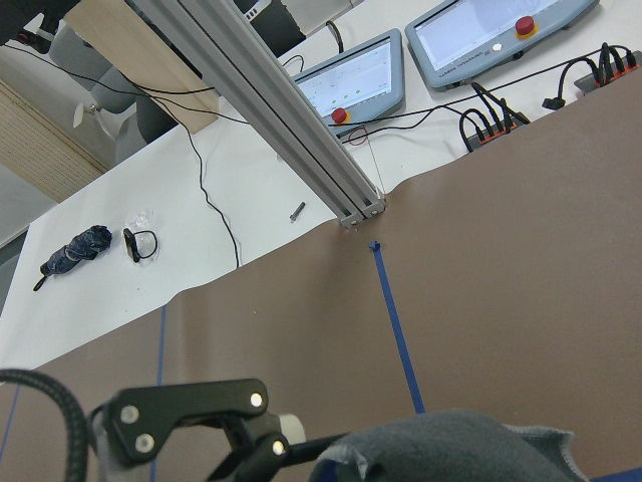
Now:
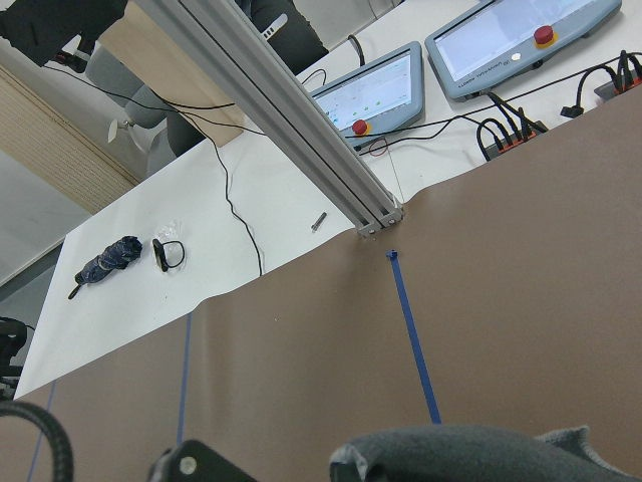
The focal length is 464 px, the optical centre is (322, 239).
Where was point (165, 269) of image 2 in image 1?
[136, 260]
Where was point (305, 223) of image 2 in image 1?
[283, 213]
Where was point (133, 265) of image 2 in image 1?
[103, 256]
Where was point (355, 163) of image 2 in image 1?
[339, 152]
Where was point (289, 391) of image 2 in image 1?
[270, 385]
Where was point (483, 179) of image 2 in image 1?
[465, 170]
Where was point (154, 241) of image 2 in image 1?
[125, 231]
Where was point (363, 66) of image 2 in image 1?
[342, 53]
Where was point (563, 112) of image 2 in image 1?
[545, 104]
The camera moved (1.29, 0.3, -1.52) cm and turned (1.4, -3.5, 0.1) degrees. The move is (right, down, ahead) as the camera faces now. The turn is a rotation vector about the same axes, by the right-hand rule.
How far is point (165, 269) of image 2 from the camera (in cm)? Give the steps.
Same point in image 1: (136, 260)
Lens distortion: small
With the camera's turn undone = (136, 260) rotated by (-1.4, 3.5, -0.1) degrees = (168, 271)
Disparity in x = 168 - 165 = 3 px, too small to triangulate
Depth by eye ~ 114.5 cm
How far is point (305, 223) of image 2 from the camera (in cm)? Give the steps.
Same point in image 1: (283, 213)
Lens distortion: small
With the camera's turn undone = (283, 213) rotated by (-1.4, 3.5, -0.1) degrees = (311, 224)
Disparity in x = 311 - 305 = 6 px, too small to triangulate
Depth by eye ~ 94.5 cm
